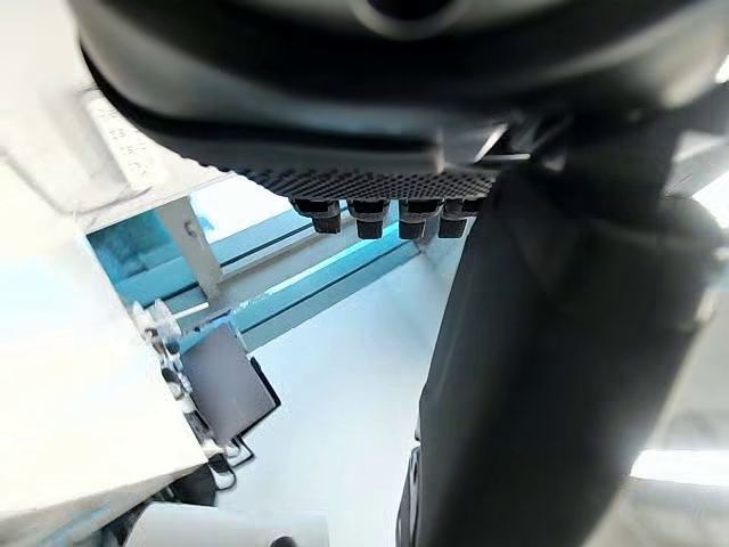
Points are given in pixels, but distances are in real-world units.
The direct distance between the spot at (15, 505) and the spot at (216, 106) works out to 35cm.
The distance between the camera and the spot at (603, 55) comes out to 4cm.
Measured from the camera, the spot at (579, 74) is 4cm away.
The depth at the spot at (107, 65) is 4cm.
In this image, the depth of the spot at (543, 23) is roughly 3cm.
